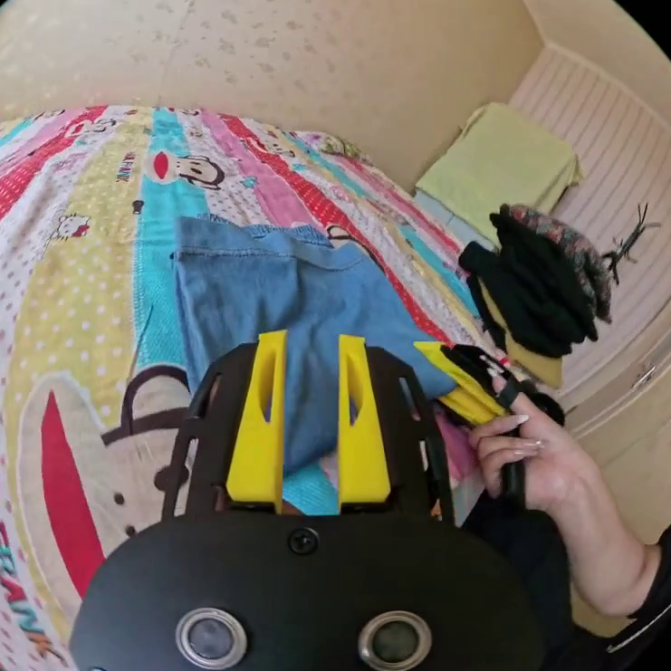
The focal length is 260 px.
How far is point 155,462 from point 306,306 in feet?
0.743

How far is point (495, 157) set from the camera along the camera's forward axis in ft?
6.188

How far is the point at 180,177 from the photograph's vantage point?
434mm

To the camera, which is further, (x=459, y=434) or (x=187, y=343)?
(x=459, y=434)

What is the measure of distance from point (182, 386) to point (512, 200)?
270.0 cm

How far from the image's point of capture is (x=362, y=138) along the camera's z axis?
1752 millimetres

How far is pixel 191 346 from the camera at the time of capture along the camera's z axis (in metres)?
0.221

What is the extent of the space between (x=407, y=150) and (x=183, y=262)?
2.626m

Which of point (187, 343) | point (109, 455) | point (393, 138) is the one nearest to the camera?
point (109, 455)

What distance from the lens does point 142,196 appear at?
341 mm

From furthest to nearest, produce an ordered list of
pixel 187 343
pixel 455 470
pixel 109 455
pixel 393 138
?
pixel 393 138 → pixel 455 470 → pixel 187 343 → pixel 109 455

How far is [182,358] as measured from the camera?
0.218 metres

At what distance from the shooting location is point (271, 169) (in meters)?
0.727

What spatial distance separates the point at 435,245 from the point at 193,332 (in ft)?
3.294

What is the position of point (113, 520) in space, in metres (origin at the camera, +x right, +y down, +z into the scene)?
(-0.150, 0.127, 0.102)

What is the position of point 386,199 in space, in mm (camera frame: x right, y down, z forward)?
(255, -659, 1140)

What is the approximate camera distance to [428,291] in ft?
2.073

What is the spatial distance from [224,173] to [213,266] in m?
0.472

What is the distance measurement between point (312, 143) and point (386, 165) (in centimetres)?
106.4

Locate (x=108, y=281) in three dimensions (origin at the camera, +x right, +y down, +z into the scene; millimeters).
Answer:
(-260, -66, 217)

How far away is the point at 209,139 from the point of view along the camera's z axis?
76.5 cm

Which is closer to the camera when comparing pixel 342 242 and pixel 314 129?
pixel 342 242
